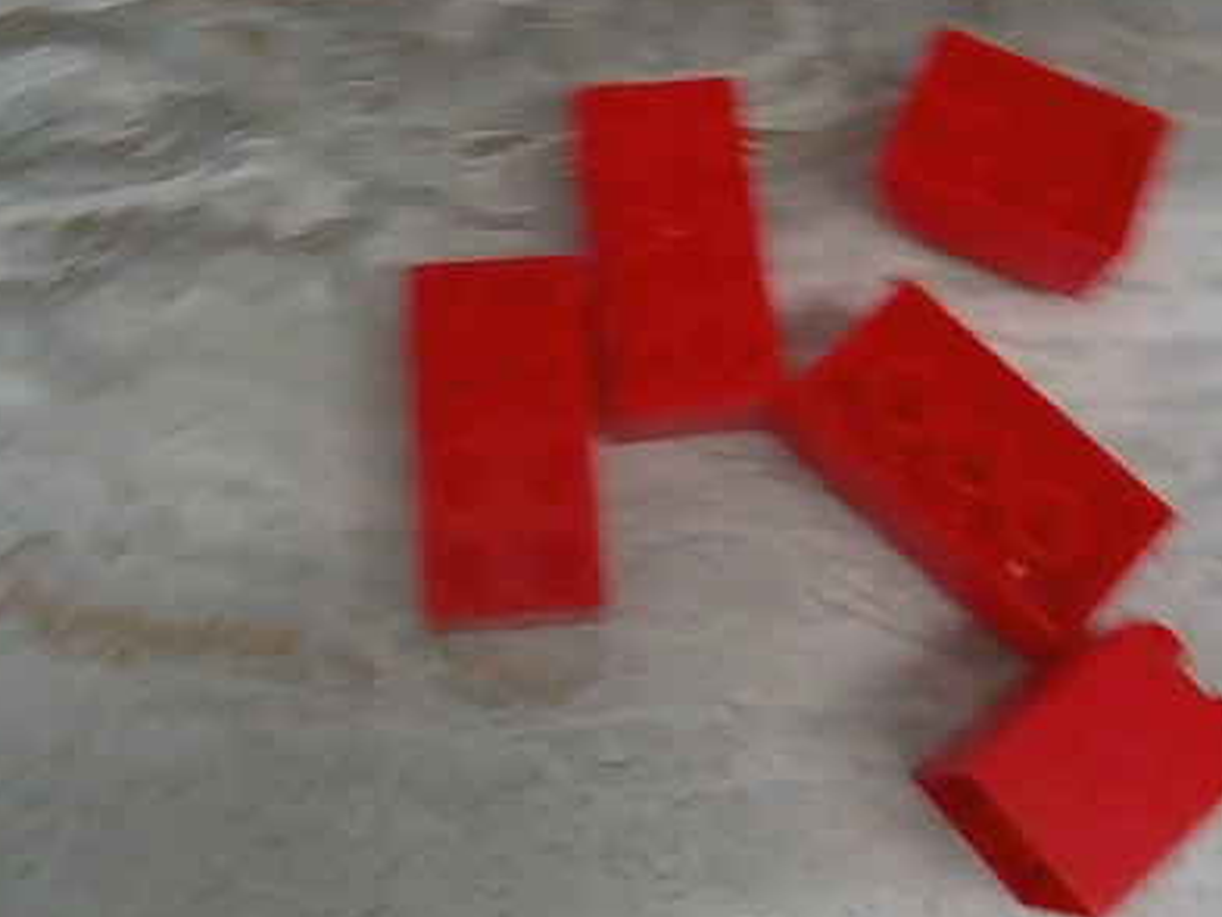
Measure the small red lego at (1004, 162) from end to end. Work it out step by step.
Real size ≈ 4.6 cm
Edges: (900, 119), (1136, 216)
Apparent size = √((1136 - 900)² + (216 - 119)²) = 255 px
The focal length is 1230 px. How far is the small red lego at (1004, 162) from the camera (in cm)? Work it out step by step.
Depth = focal length × real size / apparent size = 1230 × 4.6 / 255 = 22.2 cm
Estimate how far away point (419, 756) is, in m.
0.218
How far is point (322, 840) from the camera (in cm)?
21.4
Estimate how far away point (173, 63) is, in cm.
24.3
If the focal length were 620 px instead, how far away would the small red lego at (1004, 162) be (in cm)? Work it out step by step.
Depth = focal length × real size / apparent size = 620 × 4.6 / 255 = 11.2 cm
